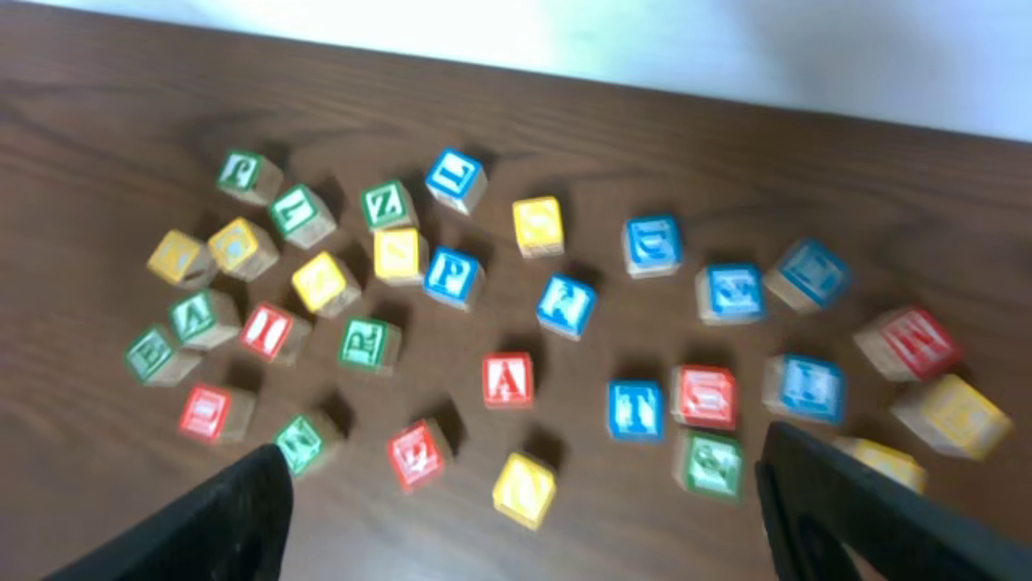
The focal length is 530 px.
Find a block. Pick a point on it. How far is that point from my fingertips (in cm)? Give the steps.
Where the fingertips would meet: pixel (509, 480), depth ≈ 9.5 cm
Block: pixel (524, 486), depth ≈ 31.4 cm
Ahead = object depth − fingertip depth = 31.4 − 9.5 = 21.9 cm
Right of the fingertips ≈ 0.9 cm
Down from the fingertips ≈ 8.4 cm
Distance = √(ahead² + right² + down²) = √(21.9² + 0.9² + 8.4²) = 23.5 cm
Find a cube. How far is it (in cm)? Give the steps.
Location: (808, 280)
Edges: (783, 255), (833, 301)
Size in pixels = √((833 − 783)² + (301 − 255)²) = 68 px
Real size ≈ 3.9 cm
Distance from the camera = focal length × real size ÷ size in pixels = 530 × 3.9 ÷ 68 = 30.4 cm
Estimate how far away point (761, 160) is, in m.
0.37
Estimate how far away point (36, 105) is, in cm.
46.1
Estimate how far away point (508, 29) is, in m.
0.37
